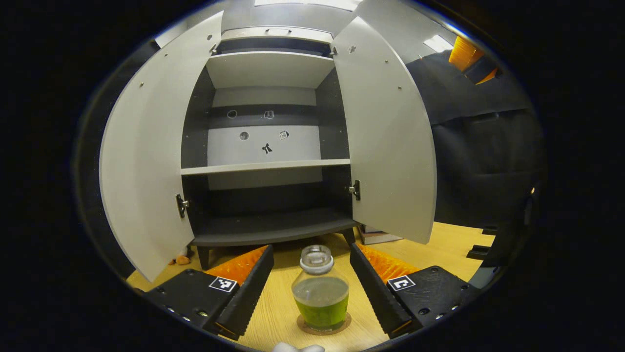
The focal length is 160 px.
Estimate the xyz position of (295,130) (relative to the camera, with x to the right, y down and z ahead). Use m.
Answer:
(-0.086, -0.236, 0.647)

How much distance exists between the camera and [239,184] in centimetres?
55.1

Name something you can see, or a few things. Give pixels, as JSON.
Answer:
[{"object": "round cork coaster", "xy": [346, 323]}, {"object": "pale wooden table", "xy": [274, 313]}]

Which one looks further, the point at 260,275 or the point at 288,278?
the point at 288,278

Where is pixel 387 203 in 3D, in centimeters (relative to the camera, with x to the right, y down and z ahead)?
(15.8, 6.2, 32.0)

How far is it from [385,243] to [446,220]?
2.541ft

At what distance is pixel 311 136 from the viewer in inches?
26.63

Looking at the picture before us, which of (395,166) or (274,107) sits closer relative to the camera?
(395,166)

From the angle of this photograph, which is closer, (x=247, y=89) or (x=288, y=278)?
(x=288, y=278)

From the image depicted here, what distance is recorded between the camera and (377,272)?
0.086 metres

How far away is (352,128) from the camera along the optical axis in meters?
0.422

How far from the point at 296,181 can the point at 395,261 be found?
56.2 cm

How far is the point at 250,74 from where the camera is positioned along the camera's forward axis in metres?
0.447

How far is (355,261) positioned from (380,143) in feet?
0.949

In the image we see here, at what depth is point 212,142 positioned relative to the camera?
51.7 centimetres

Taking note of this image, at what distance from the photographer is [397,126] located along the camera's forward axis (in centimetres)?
26.9

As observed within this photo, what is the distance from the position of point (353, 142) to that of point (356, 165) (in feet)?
0.253

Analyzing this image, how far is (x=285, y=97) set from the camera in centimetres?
61.9
